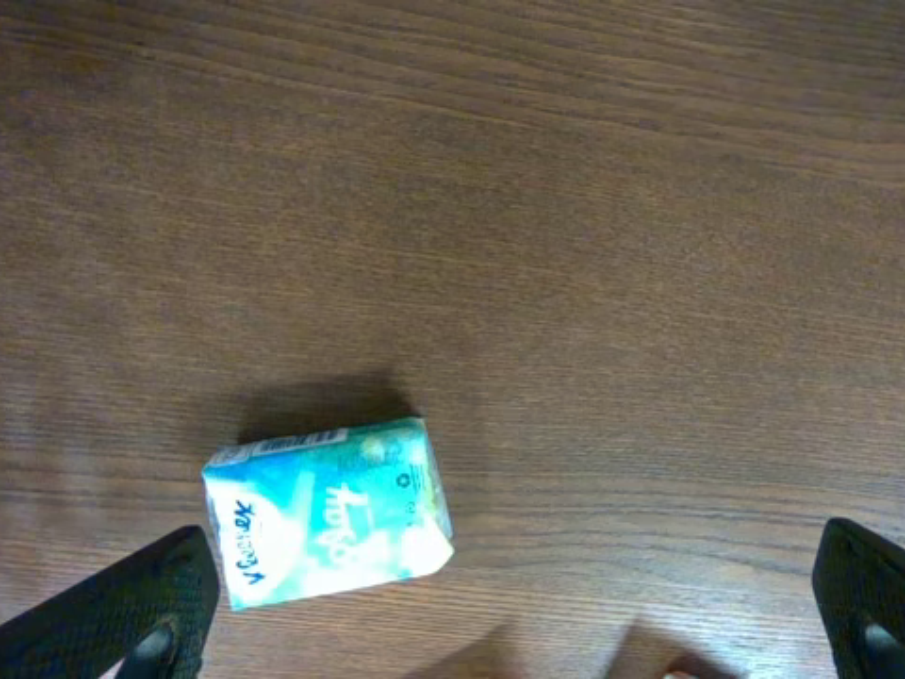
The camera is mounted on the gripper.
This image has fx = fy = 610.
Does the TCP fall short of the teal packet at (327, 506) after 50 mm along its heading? yes
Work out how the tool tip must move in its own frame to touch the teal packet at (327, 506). It's 2.5 in left, 2.6 in down and 3.4 in forward.
